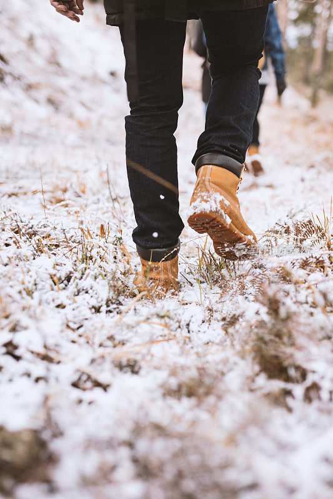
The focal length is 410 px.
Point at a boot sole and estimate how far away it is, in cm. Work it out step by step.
Position in the image: (221, 235)
Edge pixels: (192, 214), (249, 256)
Apparent span = √((249 − 192)² + (256 − 214)²) = 71 px
Actual span ≈ 17.5 cm
Distance = focal length × actual span ÷ apparent span = 410 × 17.5 ÷ 71 = 101.1 cm
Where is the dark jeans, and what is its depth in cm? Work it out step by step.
Position in the image: (165, 106)
Edge pixels: (135, 242), (229, 10)
Apparent span = √((229 − 135)² + (242 − 10)²) = 250 px
Actual span ≈ 64.5 cm
Distance = focal length × actual span ÷ apparent span = 410 × 64.5 ÷ 250 = 105.8 cm
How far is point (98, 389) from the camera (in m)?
0.714
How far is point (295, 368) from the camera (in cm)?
72.1
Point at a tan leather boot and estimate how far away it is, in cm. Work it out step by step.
Position in the image: (219, 212)
Edge pixels: (204, 166), (235, 258)
Apparent span = √((235 − 204)² + (258 − 166)²) = 97 px
Actual span ≈ 23.8 cm
Distance = focal length × actual span ÷ apparent span = 410 × 23.8 ÷ 97 = 100.6 cm
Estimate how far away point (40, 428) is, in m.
0.627
